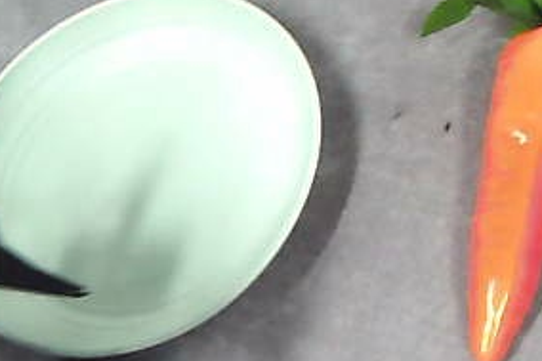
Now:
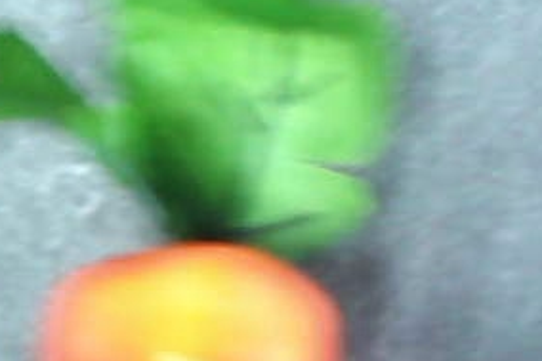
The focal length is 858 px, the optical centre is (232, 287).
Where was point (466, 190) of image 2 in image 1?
out of view
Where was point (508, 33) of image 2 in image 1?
out of view
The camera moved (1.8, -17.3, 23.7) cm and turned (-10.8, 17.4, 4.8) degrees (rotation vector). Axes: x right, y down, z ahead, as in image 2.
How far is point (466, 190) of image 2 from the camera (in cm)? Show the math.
In image 1: out of view, so can't triangulate
Estimated depth ≈ 14.3 cm
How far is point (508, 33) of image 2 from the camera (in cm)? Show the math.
In image 1: out of view, so can't triangulate
Estimated depth ≈ 14.7 cm
